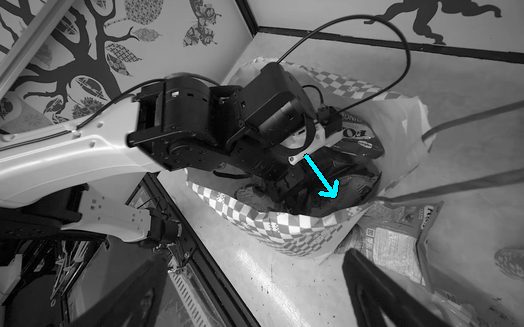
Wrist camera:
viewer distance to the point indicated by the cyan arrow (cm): 31.9
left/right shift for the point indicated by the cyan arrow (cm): right: 13.6
